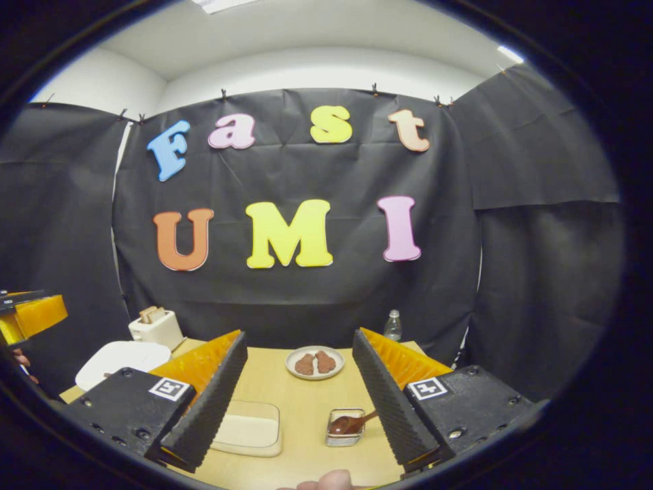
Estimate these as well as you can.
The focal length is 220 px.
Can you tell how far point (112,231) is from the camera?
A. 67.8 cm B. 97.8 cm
A.
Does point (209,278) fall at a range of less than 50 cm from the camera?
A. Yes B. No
B.
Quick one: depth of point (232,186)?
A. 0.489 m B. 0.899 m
B.
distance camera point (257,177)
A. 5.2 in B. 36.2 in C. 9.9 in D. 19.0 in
B.
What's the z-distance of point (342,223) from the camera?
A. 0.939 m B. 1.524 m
A.
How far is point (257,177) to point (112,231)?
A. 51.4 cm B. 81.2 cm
B.
